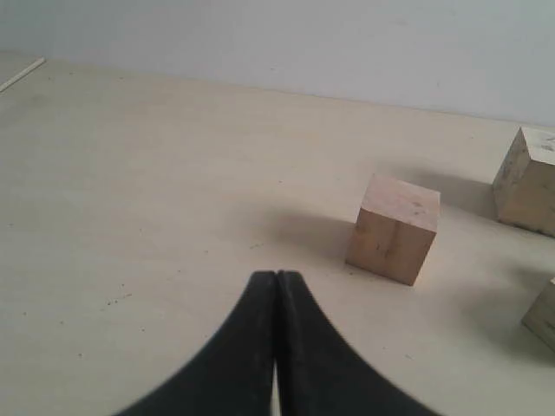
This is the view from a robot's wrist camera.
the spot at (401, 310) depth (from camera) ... 332 mm.
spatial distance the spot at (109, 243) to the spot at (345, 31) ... 441 mm.
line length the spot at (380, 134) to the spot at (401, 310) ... 308 mm.
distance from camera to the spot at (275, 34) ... 627 mm.
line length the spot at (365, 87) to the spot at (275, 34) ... 158 mm.
